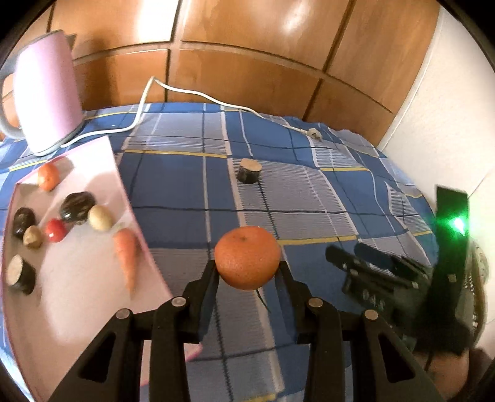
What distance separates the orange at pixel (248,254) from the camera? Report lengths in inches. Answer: Roughly 3.8 inches.
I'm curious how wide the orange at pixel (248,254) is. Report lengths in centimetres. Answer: Roughly 3.7 centimetres.
